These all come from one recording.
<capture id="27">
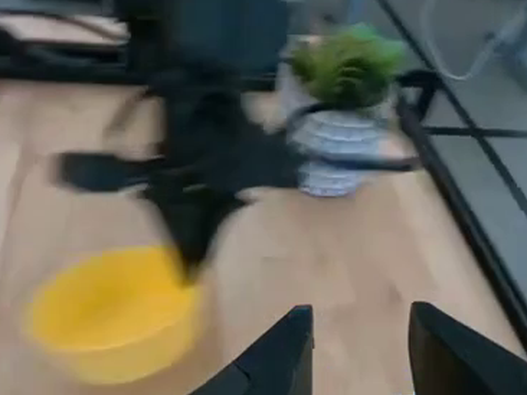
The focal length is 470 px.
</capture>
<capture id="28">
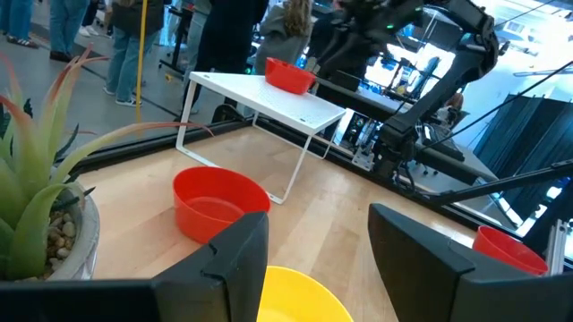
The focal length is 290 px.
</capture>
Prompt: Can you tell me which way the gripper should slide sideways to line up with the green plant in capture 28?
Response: Left

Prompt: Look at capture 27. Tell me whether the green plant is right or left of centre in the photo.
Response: Right

